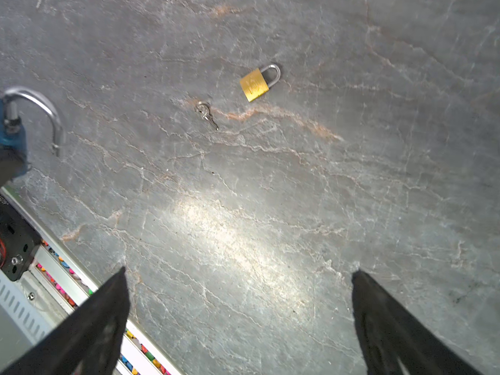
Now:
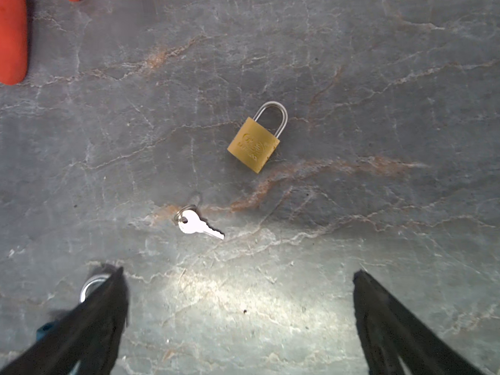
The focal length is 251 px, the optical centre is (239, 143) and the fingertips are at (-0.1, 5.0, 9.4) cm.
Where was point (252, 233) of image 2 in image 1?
[233, 134]
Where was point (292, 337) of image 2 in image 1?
[231, 196]
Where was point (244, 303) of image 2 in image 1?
[214, 168]
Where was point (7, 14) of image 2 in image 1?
out of view
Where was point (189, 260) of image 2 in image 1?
[194, 134]
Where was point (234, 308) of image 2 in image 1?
[208, 169]
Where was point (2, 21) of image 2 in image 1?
out of view
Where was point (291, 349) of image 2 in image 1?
[227, 202]
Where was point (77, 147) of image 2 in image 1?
[158, 43]
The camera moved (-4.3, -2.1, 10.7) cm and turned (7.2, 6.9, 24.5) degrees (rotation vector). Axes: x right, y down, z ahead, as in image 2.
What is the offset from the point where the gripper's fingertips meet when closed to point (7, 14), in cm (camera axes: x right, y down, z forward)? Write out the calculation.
In image 1: out of view, so can't triangulate
Depth: about 17.8 cm
Right of the camera: about -16.6 cm
Down from the camera: about -8.6 cm
Offset = (right, down, depth) - fingertips = (-16.6, -8.6, 17.8) - (-0.1, 5.0, 9.4) = (-16.5, -13.6, 8.4) cm
Would the fingertips close on that exact spot? no
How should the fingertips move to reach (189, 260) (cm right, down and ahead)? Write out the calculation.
In image 1: (194, 134)
Lens distortion: small, but non-square pixels can throw off triangulation
Depth: about 16.8 cm
Right of the camera: about -3.3 cm
Down from the camera: about 7.4 cm
Offset = (right, down, depth) - fingertips = (-3.3, 7.4, 16.8) - (-0.1, 5.0, 9.4) = (-3.2, 2.4, 7.4) cm
Would the fingertips close on that exact spot? no
